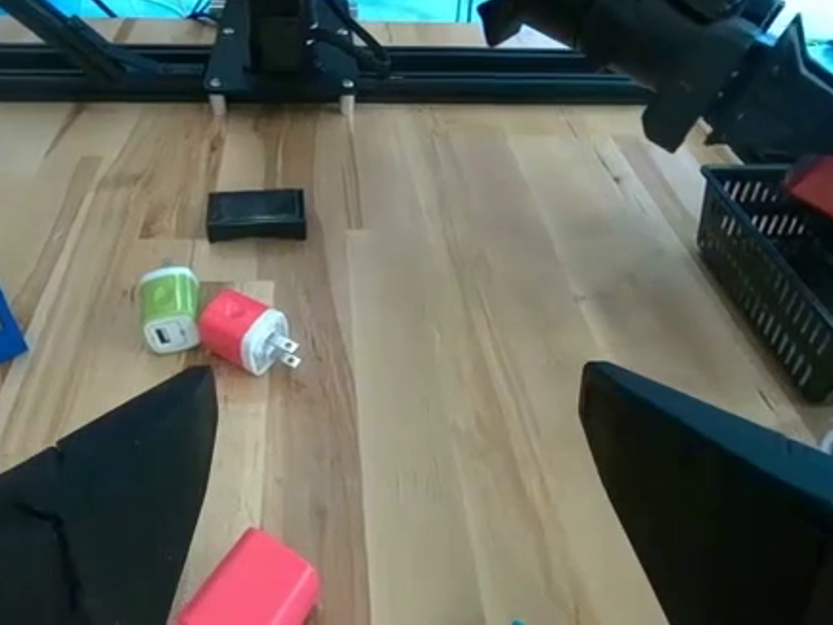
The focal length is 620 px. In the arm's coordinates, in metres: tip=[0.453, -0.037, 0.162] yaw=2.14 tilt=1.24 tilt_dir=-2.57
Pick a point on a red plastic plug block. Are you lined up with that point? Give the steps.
Red plastic plug block: pixel (261, 587)
Going straight down, the gripper lands: below the image
Offset right in the image ≈ -0.040 m
Offset up in the image ≈ 0.022 m
Image right, in the arm's axes = (cos(yaw), sin(yaw)) = (cos(2.14), sin(2.14)) = (-0.539, 0.842)
Image up, in the arm's axes = (-sin(yaw), cos(yaw)) = (-0.842, -0.539)
Move = offset right * image right + offset up * image up = -0.040 * (-0.539, 0.842) + 0.022 * (-0.842, -0.539) = (0.003, -0.046) m
Goal = tip + move = (0.453, -0.037) + (0.003, -0.046) = (0.456, -0.083) m
Distance to move = sqrt(0.003^2 + (-0.046)^2) = 0.046 m
Lined up (within 0.02 m)? 0.046 >= 0.02, so no
